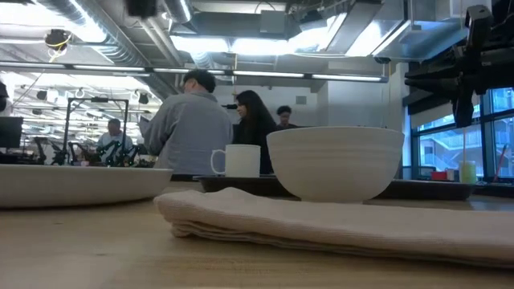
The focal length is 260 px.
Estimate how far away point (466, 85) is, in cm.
41.6
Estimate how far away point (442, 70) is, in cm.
39.3
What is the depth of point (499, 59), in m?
0.366
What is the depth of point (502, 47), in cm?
38.5
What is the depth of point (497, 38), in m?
0.396
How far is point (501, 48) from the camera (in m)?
0.386
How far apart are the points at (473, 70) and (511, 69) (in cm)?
4.2
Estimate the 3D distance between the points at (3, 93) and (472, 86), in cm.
73.2
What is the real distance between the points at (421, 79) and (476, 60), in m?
0.079
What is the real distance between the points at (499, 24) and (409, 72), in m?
0.136
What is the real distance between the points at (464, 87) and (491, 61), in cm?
5.5
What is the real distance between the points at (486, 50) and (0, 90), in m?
0.742
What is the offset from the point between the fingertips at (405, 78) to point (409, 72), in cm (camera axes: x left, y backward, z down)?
-0.2, 0.8, -0.7
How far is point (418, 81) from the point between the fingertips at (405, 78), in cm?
2.1
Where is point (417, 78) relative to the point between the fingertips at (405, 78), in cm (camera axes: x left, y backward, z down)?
-0.9, 1.9, 0.5
